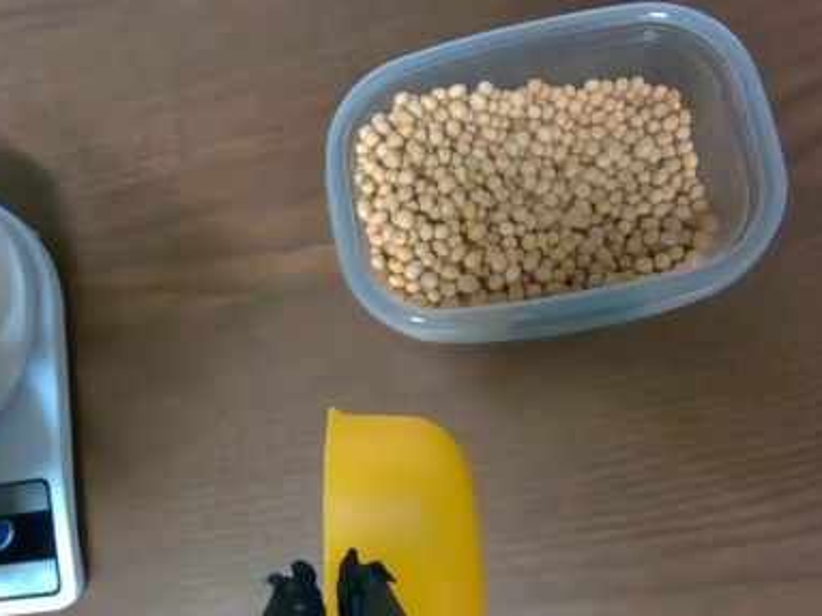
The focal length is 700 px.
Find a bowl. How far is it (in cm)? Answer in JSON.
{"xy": [657, 41], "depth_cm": 26.8}
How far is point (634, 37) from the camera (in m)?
0.269
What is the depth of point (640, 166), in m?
0.285
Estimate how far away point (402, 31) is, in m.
0.361
